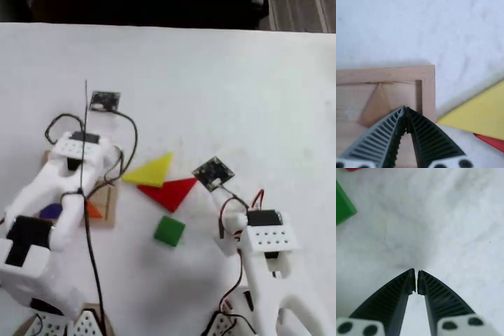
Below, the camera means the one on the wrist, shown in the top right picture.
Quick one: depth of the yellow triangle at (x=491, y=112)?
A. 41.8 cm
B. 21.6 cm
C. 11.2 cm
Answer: C
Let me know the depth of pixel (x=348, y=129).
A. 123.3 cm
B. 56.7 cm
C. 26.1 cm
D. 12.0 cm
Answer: D
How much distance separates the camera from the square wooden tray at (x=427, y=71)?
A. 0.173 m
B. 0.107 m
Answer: B
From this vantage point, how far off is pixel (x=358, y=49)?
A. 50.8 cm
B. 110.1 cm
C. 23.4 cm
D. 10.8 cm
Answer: D
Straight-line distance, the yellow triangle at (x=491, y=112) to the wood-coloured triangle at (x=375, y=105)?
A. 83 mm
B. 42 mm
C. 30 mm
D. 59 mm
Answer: A
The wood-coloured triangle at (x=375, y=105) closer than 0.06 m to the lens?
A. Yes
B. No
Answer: B
